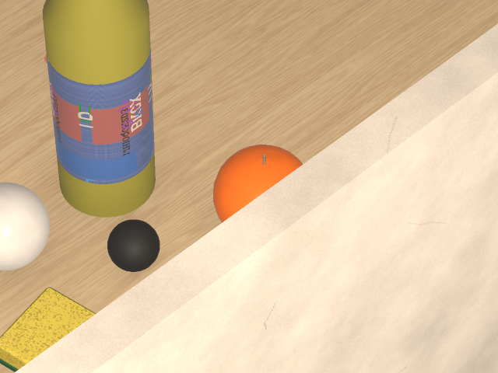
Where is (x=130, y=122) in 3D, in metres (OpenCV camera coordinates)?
(-0.088, -0.047, 1.305)

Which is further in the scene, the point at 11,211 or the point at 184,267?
the point at 11,211

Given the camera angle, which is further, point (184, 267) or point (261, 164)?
point (261, 164)

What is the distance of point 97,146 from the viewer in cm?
131.4

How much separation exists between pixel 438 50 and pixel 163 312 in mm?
853

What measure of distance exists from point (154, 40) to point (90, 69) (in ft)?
0.848

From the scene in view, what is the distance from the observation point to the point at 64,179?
1.369m

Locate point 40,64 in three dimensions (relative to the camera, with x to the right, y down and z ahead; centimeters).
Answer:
(-17.5, -10.3, 148.4)

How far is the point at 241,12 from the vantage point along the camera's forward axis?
1528mm

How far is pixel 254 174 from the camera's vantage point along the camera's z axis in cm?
131.7

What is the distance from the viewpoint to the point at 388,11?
1.532m

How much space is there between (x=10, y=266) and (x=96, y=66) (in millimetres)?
173

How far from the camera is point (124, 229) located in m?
1.320

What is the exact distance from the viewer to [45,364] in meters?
0.672

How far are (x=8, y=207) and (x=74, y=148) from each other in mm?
69

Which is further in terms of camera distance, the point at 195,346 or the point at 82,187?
the point at 82,187

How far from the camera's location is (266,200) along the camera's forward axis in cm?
72.6

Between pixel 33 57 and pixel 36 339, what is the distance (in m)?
0.311

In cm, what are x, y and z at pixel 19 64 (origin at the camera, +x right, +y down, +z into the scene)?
(-19.2, -10.2, 148.3)

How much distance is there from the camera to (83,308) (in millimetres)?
1289

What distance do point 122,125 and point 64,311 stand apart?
0.143 metres
